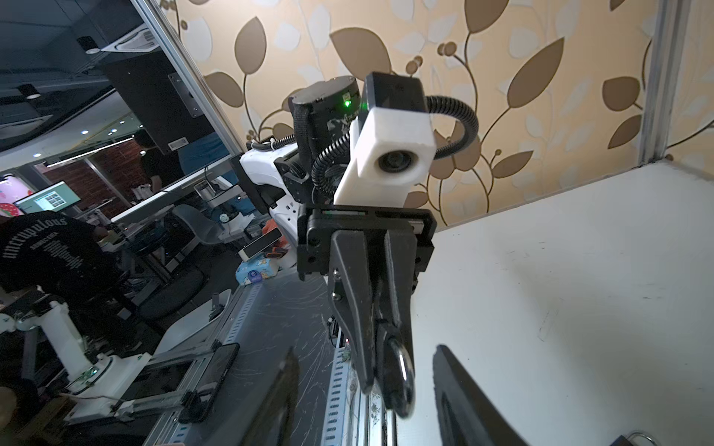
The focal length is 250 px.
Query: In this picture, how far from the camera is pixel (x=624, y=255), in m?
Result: approx. 0.470 meters
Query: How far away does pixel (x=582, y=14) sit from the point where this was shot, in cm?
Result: approx. 53.9 centimeters
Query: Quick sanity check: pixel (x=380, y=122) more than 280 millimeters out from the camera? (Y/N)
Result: N
